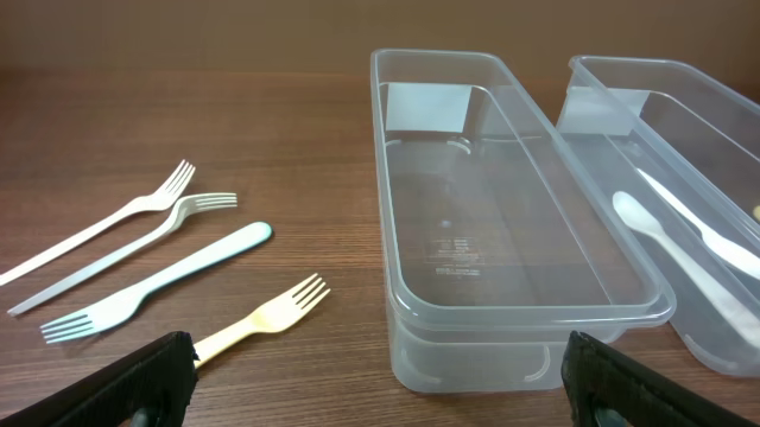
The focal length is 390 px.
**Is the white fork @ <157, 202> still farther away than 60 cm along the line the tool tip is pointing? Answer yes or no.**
No.

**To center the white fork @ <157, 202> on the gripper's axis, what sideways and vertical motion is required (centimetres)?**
Left by 19.8 cm, then down by 6.6 cm.

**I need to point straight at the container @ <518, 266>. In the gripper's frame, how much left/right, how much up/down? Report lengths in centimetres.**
Right by 11.1 cm, then down by 10.3 cm.

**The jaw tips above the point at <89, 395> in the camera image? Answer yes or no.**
Yes.

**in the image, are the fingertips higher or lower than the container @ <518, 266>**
Lower.

